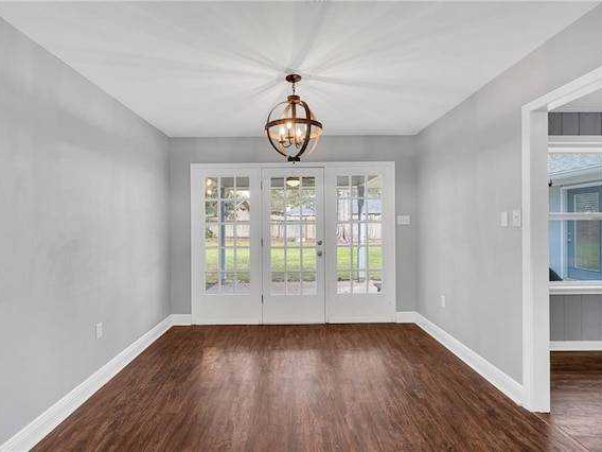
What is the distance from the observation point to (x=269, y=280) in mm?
4542

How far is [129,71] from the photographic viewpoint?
8.40 ft

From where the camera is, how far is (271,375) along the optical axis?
2989 millimetres

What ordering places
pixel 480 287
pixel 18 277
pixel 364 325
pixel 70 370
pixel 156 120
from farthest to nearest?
1. pixel 364 325
2. pixel 156 120
3. pixel 480 287
4. pixel 70 370
5. pixel 18 277

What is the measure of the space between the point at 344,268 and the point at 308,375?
1801 millimetres

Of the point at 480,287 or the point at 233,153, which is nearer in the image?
the point at 480,287

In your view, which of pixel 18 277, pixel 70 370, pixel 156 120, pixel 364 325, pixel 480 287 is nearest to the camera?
pixel 18 277

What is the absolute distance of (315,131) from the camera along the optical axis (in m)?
2.76

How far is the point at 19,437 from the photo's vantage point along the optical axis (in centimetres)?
193

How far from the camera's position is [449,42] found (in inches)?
88.5

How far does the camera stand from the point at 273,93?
10.0ft

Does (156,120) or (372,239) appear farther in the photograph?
(372,239)

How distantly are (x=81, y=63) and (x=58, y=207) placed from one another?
3.43 feet

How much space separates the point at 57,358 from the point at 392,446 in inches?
88.1

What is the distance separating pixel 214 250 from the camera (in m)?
4.51

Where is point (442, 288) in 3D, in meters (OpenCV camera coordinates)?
(1.57, 0.69, 3.86)

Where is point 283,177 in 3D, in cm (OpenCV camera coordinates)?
(-24, -64, 455)

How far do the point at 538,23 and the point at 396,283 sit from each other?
3.21 meters

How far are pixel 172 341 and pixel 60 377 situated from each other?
5.26ft

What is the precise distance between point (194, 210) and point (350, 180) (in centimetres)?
210

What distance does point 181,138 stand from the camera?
4492mm

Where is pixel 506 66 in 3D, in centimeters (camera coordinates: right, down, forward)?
(154, -120, 261)

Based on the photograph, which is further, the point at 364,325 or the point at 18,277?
the point at 364,325
